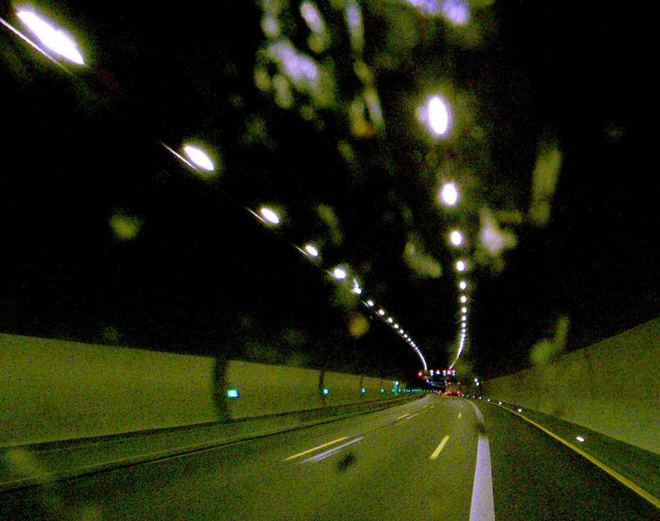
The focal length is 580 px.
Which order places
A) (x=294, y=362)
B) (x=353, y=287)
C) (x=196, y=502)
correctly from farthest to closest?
(x=294, y=362)
(x=353, y=287)
(x=196, y=502)

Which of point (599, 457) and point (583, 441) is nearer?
point (599, 457)

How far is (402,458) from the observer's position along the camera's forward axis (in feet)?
40.3

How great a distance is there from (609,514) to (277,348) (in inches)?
1242

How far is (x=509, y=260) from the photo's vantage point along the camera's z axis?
69.6ft

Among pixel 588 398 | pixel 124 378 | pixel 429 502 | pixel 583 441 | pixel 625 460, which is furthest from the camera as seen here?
pixel 124 378

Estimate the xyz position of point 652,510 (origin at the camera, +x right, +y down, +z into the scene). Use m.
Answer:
(3.84, 2.92, 6.02)

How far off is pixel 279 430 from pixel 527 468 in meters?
12.6

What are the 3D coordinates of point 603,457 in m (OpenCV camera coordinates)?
(5.54, 3.91, 10.68)

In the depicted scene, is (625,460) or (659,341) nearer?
(625,460)

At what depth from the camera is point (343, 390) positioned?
57362mm

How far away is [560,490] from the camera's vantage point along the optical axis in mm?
7653

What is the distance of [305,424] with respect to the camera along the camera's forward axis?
24.3 meters

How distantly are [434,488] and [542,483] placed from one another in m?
1.76

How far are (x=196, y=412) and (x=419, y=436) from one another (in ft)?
41.7

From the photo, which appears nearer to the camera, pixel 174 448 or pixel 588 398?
pixel 174 448

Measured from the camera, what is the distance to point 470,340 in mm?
63089

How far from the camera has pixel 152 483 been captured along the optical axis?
10195mm

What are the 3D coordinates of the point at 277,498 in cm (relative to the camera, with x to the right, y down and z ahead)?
(-77, 326, 815)

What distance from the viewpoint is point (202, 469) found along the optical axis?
38.7 feet

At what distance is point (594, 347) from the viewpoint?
59.6 ft

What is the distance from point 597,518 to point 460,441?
10313mm

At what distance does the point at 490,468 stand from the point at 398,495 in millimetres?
3169
